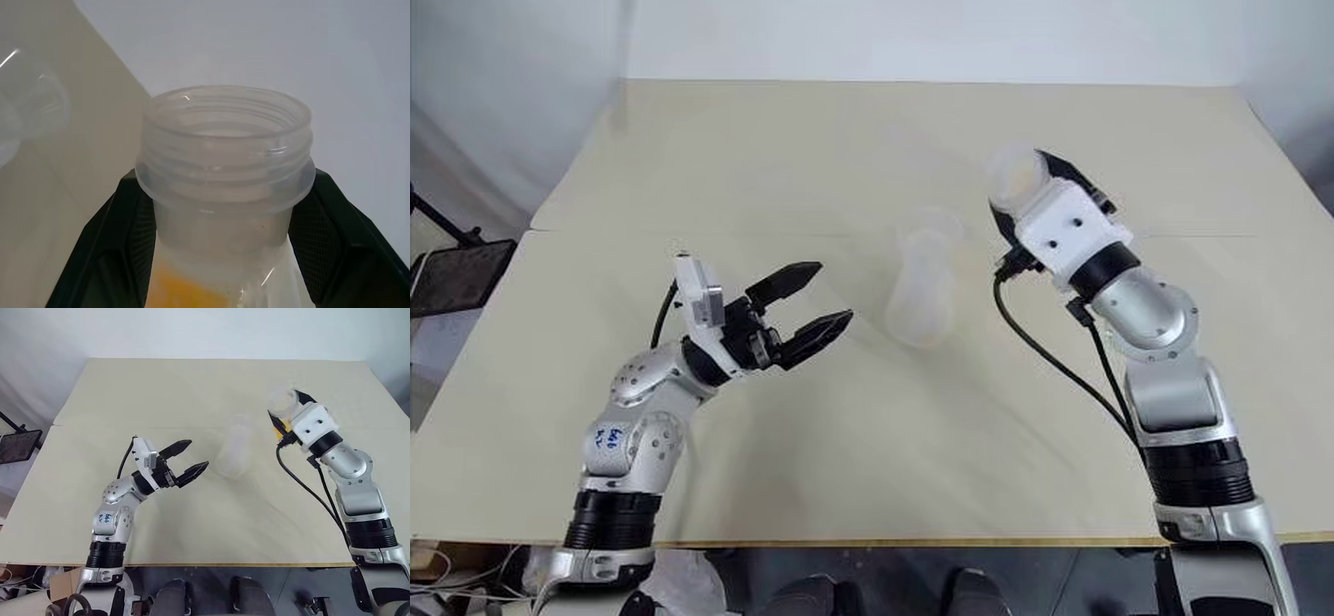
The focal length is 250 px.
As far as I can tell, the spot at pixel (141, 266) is 6.6 cm from the camera.
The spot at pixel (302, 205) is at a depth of 7.3 cm.
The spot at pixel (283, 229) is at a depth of 7.8 cm.
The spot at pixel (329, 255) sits 6.3 cm from the camera.
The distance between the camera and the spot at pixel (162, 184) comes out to 7.2 cm.
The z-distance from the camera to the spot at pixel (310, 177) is 7.4 cm.
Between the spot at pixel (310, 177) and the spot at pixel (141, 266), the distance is 5.3 cm.
